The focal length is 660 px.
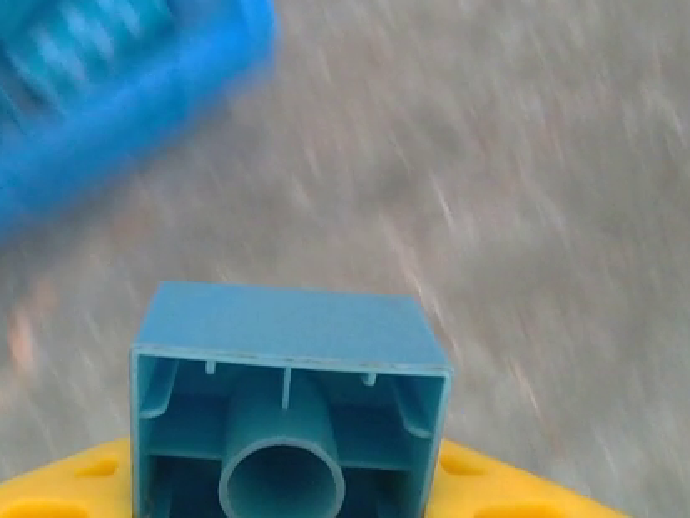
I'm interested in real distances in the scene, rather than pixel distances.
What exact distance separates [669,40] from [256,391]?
325 mm

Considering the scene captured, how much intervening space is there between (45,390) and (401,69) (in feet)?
0.672

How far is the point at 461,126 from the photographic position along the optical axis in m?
0.299

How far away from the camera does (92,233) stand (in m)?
0.259

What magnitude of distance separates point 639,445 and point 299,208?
0.164 m

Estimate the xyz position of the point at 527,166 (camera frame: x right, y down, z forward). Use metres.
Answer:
(0.080, -0.041, 0.300)

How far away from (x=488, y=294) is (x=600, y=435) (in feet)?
0.225

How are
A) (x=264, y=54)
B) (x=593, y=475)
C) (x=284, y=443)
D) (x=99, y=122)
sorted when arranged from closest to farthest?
(x=284, y=443), (x=99, y=122), (x=264, y=54), (x=593, y=475)

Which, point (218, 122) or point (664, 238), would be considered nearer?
point (218, 122)

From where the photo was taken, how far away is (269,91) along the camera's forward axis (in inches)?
11.35

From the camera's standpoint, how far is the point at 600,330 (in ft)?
0.938

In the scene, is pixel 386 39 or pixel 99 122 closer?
pixel 99 122

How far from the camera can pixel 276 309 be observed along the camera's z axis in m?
0.082

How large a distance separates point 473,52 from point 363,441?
266mm

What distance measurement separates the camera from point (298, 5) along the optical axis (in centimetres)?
30.1

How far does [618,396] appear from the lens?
280 millimetres

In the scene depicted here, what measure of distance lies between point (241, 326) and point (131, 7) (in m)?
0.232

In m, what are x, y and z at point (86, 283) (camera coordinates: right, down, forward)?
(-0.104, 0.010, 0.254)

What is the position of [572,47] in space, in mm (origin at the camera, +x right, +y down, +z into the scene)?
(106, -100, 319)

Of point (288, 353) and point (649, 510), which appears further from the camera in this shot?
point (649, 510)

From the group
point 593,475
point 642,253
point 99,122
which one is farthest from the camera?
point 642,253

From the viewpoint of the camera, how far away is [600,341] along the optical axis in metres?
0.285

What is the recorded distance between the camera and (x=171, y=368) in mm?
72
